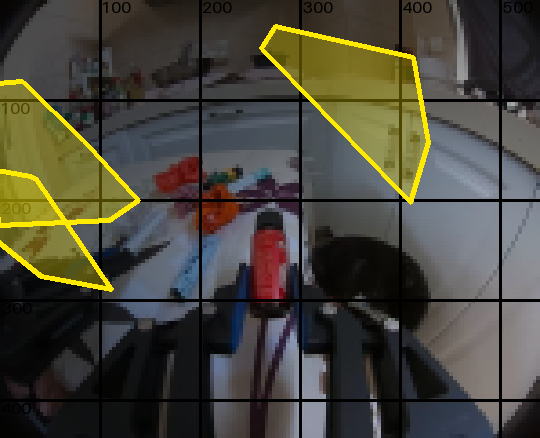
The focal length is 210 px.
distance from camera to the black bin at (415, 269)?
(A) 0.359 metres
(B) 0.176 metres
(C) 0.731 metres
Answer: (A)
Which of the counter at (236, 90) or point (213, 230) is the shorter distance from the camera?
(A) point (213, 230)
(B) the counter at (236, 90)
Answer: (A)
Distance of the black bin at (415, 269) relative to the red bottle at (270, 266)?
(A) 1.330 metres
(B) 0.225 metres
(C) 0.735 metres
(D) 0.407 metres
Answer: (D)
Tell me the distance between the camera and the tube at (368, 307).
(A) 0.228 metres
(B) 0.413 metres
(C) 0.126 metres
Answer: (B)
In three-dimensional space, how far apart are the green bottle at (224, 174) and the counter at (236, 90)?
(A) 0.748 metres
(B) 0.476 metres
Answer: (B)
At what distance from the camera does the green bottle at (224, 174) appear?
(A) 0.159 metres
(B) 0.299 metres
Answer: (B)
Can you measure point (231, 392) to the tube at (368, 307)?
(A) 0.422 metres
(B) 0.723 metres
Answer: (A)
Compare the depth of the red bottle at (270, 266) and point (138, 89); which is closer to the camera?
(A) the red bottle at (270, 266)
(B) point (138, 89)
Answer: (A)
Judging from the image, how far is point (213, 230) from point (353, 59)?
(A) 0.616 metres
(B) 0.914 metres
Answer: (B)
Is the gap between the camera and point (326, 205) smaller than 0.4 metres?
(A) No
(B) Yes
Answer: (A)
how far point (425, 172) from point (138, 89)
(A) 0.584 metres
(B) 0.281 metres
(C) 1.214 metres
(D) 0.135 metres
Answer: (C)
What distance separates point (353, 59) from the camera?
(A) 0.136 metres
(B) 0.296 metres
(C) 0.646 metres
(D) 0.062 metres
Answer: (C)
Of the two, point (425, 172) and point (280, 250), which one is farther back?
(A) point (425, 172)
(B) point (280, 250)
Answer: (A)
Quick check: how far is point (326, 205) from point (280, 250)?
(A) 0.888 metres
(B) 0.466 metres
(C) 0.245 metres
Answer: (A)
